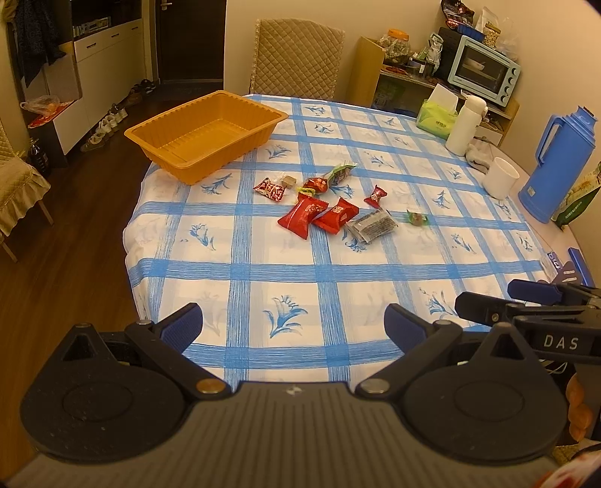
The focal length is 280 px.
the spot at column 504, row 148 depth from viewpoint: 1.3 m
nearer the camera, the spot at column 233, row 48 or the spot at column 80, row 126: The spot at column 233, row 48
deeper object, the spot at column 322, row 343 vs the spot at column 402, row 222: The spot at column 402, row 222
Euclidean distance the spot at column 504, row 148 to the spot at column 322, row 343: 1.7 m
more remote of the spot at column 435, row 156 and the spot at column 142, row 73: The spot at column 142, row 73
